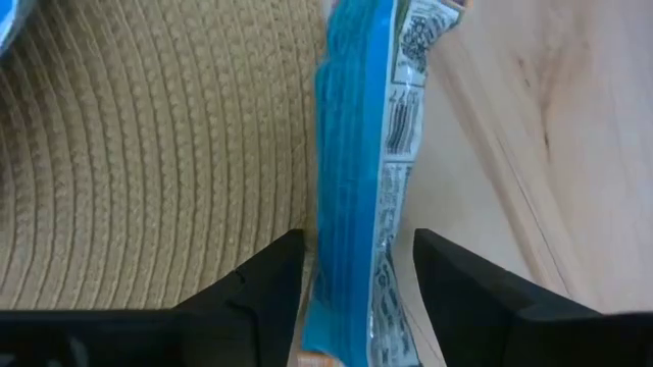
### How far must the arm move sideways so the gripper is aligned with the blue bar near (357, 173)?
left by 0.3 cm

